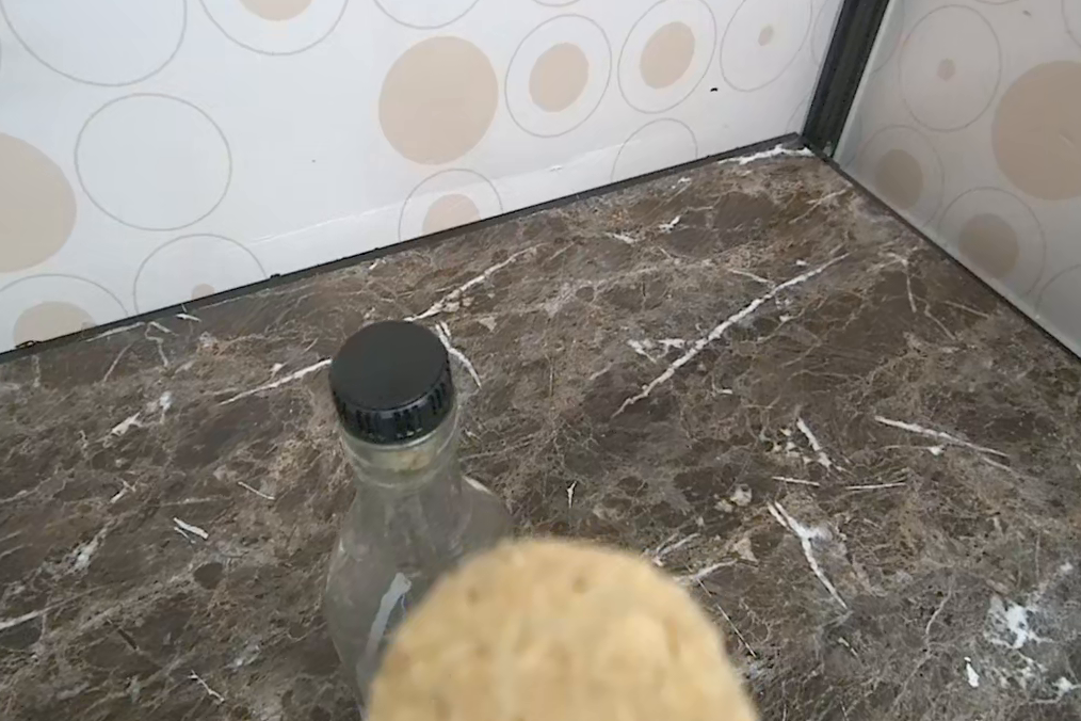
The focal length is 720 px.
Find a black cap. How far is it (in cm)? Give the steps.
Pixel: (393, 379)
Edges: (379, 322), (403, 441)
Size in pixels = sqrt((403 - 379)^2 + (441 - 322)^2) = 121 px
True size: about 2.9 cm
Depth = focal length * true size / size in pixels = 720 * 2.9 / 121 = 17.3 cm
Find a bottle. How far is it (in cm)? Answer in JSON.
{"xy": [429, 516], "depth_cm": 19.3}
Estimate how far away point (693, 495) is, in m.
0.46
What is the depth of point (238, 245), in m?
0.60
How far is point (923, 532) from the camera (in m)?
0.44
